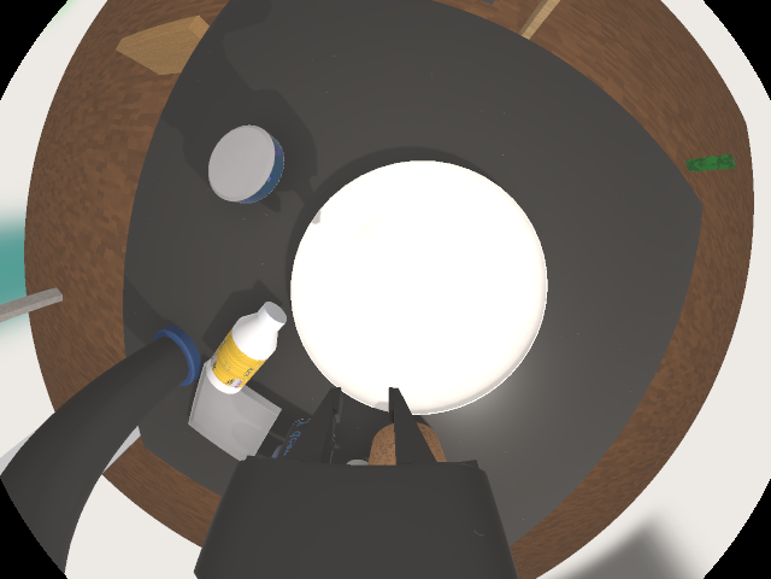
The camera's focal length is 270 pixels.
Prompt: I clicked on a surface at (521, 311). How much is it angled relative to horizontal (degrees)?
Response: 25 deg

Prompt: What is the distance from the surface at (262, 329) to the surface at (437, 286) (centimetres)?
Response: 19 cm

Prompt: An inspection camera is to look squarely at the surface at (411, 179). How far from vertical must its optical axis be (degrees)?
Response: 30 deg

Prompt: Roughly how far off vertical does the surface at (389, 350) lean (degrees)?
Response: 90 deg

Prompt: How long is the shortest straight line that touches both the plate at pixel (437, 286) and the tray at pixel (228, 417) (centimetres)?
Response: 11 cm

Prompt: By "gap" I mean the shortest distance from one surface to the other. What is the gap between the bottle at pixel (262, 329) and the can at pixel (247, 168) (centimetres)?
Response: 11 cm

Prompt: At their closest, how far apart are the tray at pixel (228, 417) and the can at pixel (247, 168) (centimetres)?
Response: 21 cm

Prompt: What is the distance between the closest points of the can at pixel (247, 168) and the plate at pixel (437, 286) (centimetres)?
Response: 6 cm

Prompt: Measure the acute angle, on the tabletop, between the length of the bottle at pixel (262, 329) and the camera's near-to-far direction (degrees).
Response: 42 deg

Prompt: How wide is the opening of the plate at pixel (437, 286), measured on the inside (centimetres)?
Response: 27 cm

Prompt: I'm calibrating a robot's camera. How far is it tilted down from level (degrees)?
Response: 78 deg

